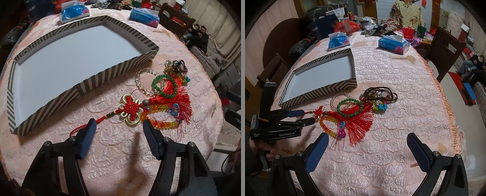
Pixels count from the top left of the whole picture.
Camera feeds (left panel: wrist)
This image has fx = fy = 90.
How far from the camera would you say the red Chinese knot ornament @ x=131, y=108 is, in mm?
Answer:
Depth: 141 mm.
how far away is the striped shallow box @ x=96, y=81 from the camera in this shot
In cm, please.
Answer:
Around 13.2 cm.
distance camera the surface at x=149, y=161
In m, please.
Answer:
Roughly 0.117 m.
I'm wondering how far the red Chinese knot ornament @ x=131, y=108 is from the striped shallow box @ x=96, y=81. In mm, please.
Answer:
67 mm or so.
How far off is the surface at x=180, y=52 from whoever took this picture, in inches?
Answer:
Roughly 10.2 in.
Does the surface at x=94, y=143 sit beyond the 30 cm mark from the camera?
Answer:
no
